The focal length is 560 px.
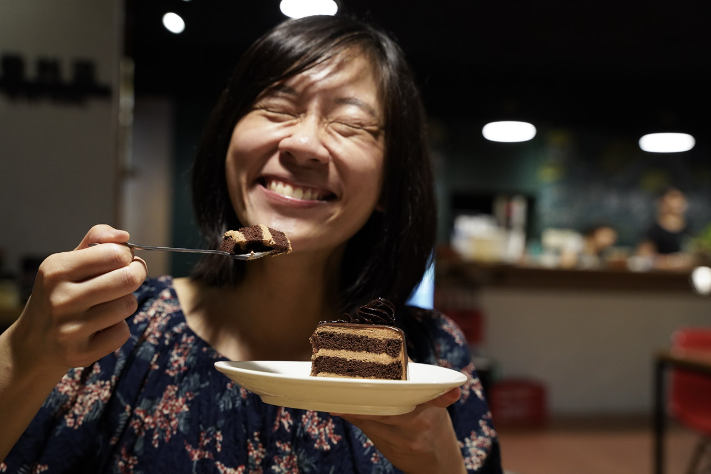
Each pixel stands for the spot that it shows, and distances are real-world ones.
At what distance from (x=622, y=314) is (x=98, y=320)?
276 inches

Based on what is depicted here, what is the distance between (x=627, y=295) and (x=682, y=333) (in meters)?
2.94

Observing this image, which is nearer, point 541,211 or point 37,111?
point 37,111

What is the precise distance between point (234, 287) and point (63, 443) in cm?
56

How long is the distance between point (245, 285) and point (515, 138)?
9164mm

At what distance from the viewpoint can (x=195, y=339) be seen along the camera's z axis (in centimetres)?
151

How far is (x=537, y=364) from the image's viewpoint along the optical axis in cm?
663

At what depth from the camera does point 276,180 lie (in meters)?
1.34

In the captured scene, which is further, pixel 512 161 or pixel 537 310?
pixel 512 161

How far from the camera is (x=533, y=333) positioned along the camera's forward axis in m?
6.67

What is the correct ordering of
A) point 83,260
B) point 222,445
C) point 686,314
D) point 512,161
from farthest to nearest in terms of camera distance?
point 512,161
point 686,314
point 222,445
point 83,260

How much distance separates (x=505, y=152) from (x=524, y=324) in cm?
504

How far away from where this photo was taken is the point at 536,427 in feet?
20.3

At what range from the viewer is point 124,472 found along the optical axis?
4.43 feet

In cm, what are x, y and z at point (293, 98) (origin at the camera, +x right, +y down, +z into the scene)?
(-16, -35, 140)

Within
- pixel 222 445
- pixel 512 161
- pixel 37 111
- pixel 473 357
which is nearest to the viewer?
pixel 222 445

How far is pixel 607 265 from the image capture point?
23.6 feet

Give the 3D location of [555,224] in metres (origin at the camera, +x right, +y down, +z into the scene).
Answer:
(3.92, -0.24, 10.99)

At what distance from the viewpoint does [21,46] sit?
2.35 metres

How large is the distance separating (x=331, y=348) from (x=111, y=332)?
0.48 meters

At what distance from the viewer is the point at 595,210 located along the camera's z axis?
1121 cm

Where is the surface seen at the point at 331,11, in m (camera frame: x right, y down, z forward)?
(-0.07, -0.68, 1.68)

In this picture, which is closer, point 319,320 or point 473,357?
point 319,320
